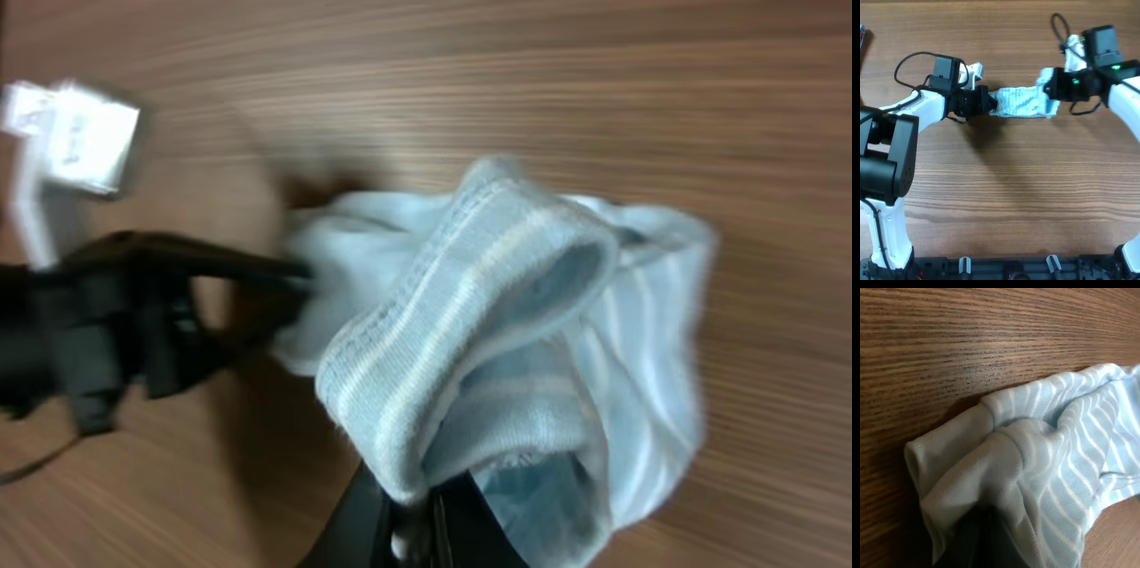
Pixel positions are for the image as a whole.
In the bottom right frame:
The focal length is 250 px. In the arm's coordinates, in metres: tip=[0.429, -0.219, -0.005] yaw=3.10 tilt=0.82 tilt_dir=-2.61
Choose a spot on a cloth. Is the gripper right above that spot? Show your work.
Cloth: at (1062, 459)
Going straight down, the gripper lands at: (967, 511)
Error right in the image ≈ 0.048 m
Error up in the image ≈ 0.018 m
Image right, in the arm's axes = (cos(yaw), sin(yaw)) = (cos(3.10), sin(3.10)) = (-0.999, 0.042)
Image up, in the arm's axes = (-sin(yaw), cos(yaw)) = (-0.042, -0.999)
Move = error right × image right + error up × image up = 0.048 × (-0.999, 0.042) + 0.018 × (-0.042, -0.999) = (-0.049, -0.016) m
Goal = tip + move = (0.429, -0.219) + (-0.049, -0.016) = (0.380, -0.235) m
Length of the move = √((-0.049)² + (-0.016)²) = 0.052 m
Lined up (within 0.02 m)? 0.052 ≥ 0.02, so no
